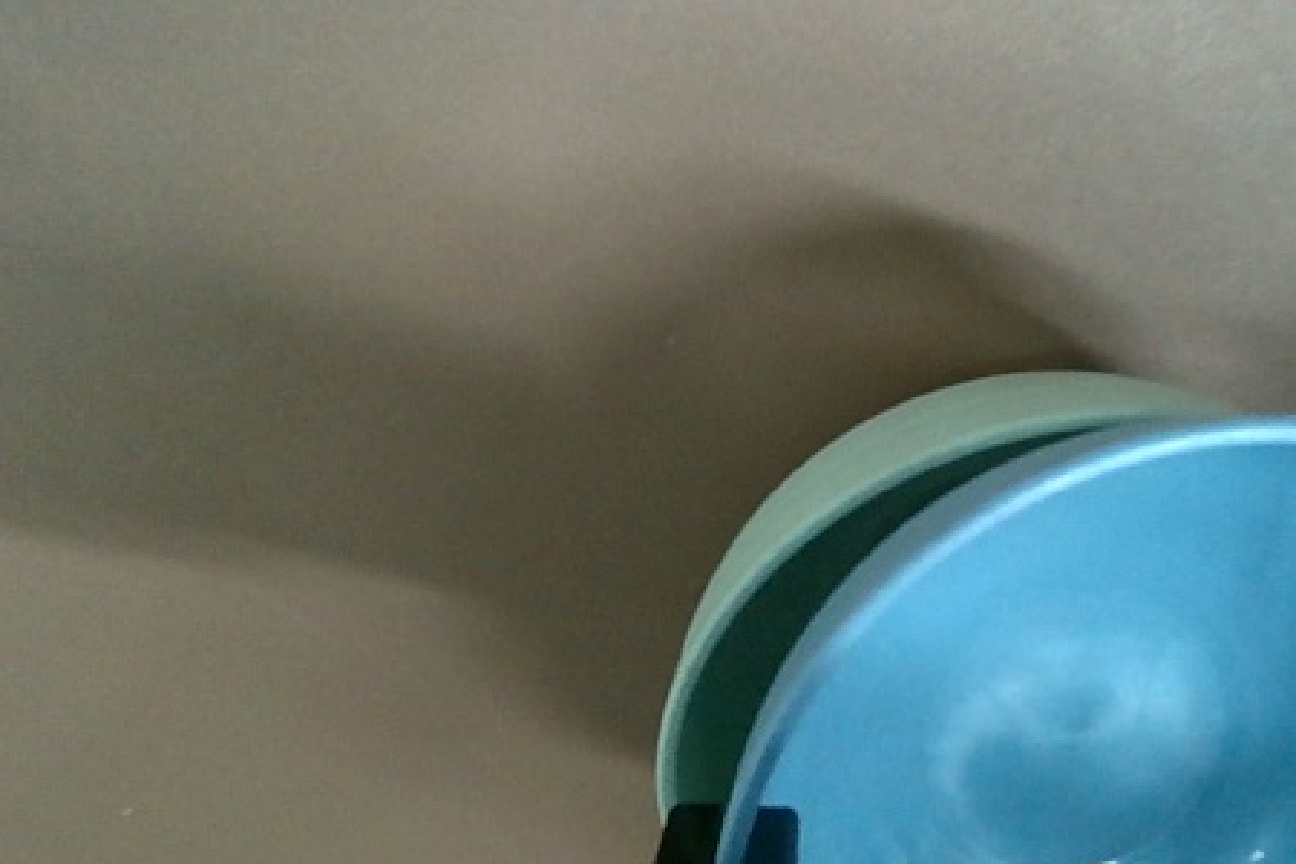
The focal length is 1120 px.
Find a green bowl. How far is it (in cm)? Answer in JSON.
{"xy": [839, 508], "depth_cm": 15.6}
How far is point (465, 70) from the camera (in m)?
0.17
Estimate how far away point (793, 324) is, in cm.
20.0
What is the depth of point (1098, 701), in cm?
18.5
